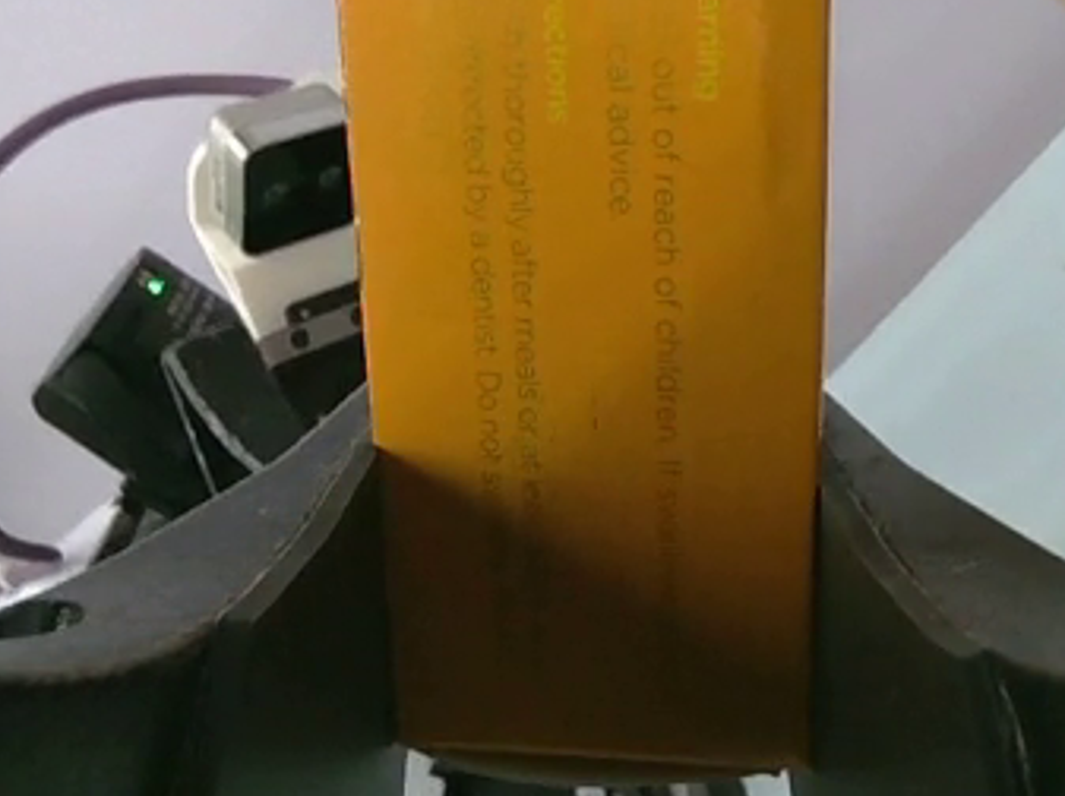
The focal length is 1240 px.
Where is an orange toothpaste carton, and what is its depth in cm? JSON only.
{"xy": [579, 102], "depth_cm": 9.9}
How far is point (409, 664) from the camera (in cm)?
11.3
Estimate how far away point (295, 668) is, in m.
0.081
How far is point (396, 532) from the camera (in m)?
0.111
